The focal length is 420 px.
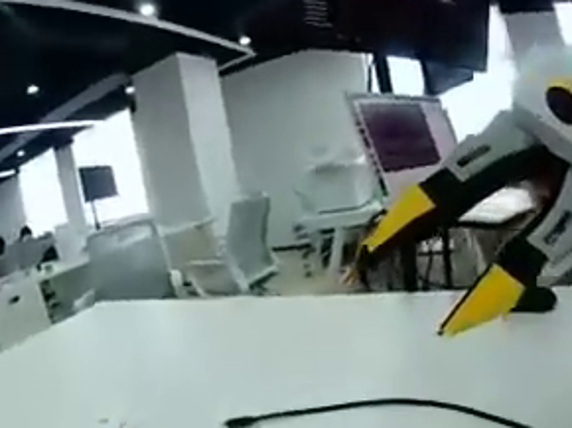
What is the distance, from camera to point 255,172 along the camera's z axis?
5.280 metres

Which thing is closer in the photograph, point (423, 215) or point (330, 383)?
point (423, 215)

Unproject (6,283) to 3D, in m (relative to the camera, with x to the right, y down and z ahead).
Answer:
(-1.854, 0.376, 2.285)

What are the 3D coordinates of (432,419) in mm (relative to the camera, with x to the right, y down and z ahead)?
(157, 209, 378)

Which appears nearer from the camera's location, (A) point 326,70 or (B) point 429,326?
(B) point 429,326

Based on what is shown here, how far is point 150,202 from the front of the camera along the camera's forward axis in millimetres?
4655

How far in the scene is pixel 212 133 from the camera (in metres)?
4.591

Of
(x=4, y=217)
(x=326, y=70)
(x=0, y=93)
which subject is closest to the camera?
(x=0, y=93)

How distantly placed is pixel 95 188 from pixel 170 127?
1064mm

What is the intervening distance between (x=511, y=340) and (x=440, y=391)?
16.4 centimetres

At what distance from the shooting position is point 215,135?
4629 millimetres

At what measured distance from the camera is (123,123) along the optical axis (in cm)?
544.9

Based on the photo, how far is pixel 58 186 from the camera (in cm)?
537.1

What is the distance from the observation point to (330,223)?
233.4cm

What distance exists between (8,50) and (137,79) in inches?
67.62

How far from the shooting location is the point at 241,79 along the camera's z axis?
17.402 ft

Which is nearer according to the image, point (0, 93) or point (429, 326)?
point (429, 326)

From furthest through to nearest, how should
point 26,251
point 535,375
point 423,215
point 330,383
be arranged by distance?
point 26,251 > point 330,383 > point 535,375 > point 423,215

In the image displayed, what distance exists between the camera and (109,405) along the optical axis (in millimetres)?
522

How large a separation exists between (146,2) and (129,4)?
161 mm

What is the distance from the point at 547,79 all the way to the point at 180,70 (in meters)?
4.585

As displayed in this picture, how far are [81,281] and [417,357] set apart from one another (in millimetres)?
2693

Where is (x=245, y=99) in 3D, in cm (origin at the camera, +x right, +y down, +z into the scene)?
(-51.7, -150.7, 528.9)
